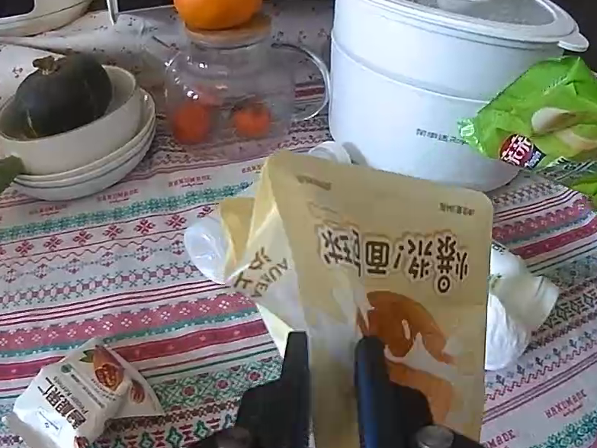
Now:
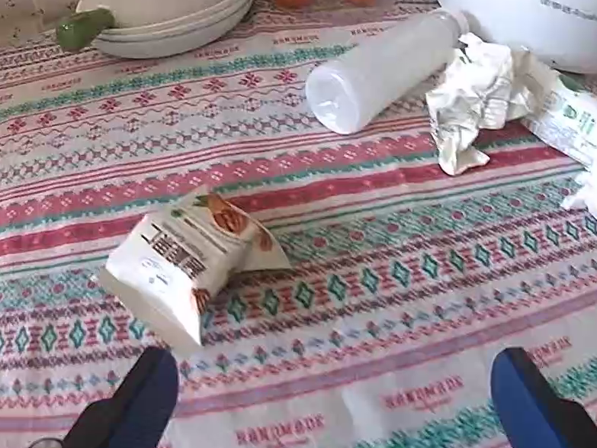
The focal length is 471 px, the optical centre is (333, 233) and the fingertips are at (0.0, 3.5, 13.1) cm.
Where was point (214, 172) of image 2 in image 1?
[105, 322]
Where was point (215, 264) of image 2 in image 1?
[94, 416]
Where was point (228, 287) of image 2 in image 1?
[109, 431]
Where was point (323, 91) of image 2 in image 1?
[197, 248]
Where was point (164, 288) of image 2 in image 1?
[56, 433]
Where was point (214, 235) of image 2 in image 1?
[94, 390]
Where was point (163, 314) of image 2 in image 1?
out of view
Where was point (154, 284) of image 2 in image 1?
[49, 429]
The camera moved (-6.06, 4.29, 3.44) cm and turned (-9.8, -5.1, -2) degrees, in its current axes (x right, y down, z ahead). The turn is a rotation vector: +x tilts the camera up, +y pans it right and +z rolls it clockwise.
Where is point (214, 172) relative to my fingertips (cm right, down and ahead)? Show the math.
In image 1: (105, 322)
Lens distortion: too large to triangulate
Depth ≈ 28.9 cm
Right of the camera ≈ -7.5 cm
Down from the camera ≈ -3.8 cm
From the fingertips = (right, down, depth) - fingertips = (-7.5, -3.8, 28.9) - (0.0, 3.5, 13.1) = (-7.5, -7.3, 15.8) cm
Is that point where the fingertips would close? no
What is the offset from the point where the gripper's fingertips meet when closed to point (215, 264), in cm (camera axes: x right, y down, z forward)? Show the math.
In image 1: (94, 416)
Lens distortion: too large to triangulate
Depth ≈ 21.4 cm
Right of the camera ≈ -5.5 cm
Down from the camera ≈ 1.5 cm
From the fingertips = (right, down, depth) - fingertips = (-5.5, 1.5, 21.4) - (0.0, 3.5, 13.1) = (-5.5, -2.0, 8.3) cm
Is that point where the fingertips would close? no
